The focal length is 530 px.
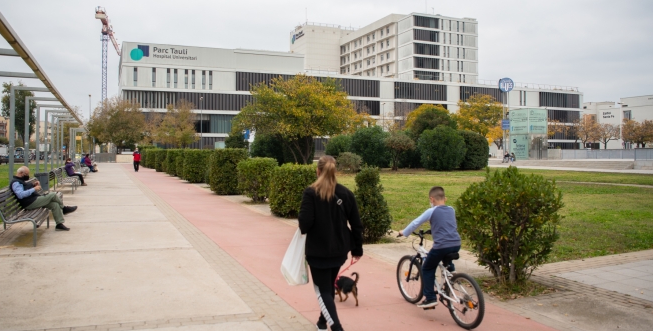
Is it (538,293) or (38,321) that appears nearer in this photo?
(38,321)

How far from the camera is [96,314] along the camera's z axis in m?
5.11

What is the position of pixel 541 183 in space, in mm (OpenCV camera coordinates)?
(2445, 204, 6129)

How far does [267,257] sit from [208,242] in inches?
62.8

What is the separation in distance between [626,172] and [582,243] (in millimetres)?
29838

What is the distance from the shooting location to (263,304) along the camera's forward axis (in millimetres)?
5640

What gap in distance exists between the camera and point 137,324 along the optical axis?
16.0 feet

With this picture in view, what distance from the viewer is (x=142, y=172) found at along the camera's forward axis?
115ft

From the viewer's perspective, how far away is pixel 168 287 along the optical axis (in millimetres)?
6146

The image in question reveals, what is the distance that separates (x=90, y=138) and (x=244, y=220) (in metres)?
67.9

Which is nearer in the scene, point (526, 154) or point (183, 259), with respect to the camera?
point (183, 259)

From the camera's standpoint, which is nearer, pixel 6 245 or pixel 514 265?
pixel 514 265

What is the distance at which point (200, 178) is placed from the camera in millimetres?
23696

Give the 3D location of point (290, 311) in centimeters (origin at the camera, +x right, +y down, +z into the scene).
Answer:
(-37, 149, 544)

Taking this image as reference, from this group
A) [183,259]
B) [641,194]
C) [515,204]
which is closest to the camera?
[515,204]

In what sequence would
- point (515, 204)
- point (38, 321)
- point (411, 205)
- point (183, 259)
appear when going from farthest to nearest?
point (411, 205)
point (183, 259)
point (515, 204)
point (38, 321)

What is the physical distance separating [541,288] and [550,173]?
92.2 feet

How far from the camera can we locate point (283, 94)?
40.1m

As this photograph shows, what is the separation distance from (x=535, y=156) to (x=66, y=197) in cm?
4563

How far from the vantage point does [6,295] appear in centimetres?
565

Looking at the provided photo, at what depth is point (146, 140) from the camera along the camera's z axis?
65181mm

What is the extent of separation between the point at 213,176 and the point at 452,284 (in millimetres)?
13977

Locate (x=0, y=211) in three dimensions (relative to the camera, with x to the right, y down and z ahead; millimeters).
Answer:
(-5218, 737, 8390)
